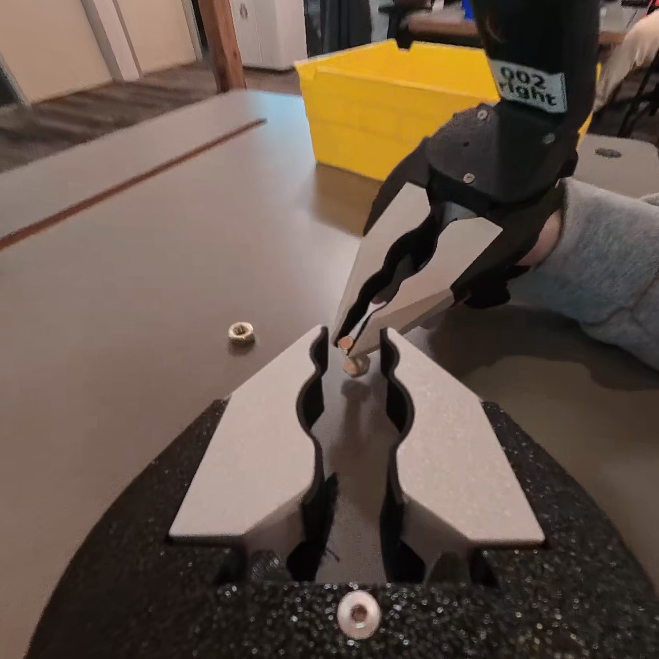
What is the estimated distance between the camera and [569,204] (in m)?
0.224

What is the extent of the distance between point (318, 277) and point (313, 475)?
0.261m

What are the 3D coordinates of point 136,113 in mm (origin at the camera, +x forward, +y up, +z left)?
(3146, 1665, 1498)

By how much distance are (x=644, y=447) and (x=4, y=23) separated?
15.014ft

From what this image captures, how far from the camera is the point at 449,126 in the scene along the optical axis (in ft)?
0.699

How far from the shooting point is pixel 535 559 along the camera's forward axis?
0.054 metres

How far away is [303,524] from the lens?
0.223 ft

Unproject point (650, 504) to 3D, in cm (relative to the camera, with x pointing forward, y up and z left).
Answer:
(16.4, -9.1, -16.6)

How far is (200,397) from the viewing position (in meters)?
0.231

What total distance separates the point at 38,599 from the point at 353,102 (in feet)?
1.562

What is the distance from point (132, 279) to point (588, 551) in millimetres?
357

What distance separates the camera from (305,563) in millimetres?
156

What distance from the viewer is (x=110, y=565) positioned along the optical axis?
0.058 metres

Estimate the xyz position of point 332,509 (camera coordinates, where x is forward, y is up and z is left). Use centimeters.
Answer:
(17.3, -9.3, -0.2)

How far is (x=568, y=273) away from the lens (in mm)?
232

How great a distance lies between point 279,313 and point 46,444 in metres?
0.165

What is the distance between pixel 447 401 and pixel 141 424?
195 millimetres

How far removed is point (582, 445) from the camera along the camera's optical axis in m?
0.190
